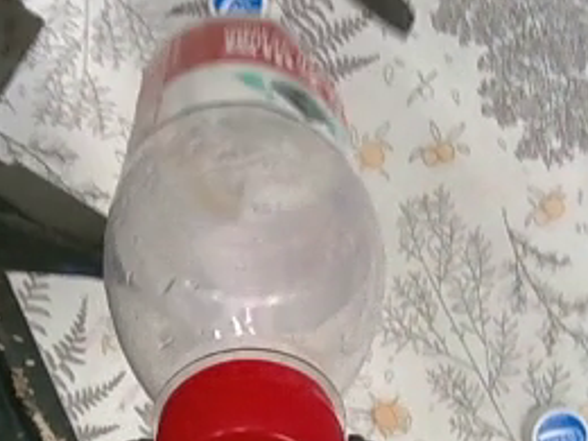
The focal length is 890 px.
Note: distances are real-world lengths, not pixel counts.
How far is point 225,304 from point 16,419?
0.339 m

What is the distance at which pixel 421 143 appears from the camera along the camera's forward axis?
46.0 centimetres

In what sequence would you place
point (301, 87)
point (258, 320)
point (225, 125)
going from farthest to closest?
point (301, 87), point (225, 125), point (258, 320)

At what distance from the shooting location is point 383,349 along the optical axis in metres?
0.450

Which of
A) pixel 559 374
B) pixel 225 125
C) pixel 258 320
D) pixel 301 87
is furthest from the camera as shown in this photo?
pixel 559 374

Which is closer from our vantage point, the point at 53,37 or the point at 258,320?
the point at 258,320

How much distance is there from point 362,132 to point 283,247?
0.988ft

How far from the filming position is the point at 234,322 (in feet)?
0.508

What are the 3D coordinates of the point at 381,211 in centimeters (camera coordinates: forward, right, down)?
(45.6, 4.4, -0.4)

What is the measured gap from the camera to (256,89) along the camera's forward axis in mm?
201

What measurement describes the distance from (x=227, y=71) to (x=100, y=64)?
0.902 ft

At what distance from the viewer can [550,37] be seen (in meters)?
0.464

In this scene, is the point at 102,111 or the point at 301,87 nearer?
the point at 301,87

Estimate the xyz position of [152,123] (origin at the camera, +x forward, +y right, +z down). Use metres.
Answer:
(0.199, -0.031, -0.021)

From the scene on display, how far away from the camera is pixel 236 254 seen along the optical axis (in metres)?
0.163

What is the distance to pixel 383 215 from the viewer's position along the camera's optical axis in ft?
1.496

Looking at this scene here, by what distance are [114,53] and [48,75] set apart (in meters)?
0.036

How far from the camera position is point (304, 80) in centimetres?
22.2

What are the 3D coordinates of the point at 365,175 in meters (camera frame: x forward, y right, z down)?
(0.458, 0.036, -0.022)

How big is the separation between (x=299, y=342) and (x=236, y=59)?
0.084m

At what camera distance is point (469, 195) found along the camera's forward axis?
45.7 centimetres

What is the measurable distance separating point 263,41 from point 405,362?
0.836 ft

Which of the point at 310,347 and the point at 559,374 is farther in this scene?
the point at 559,374
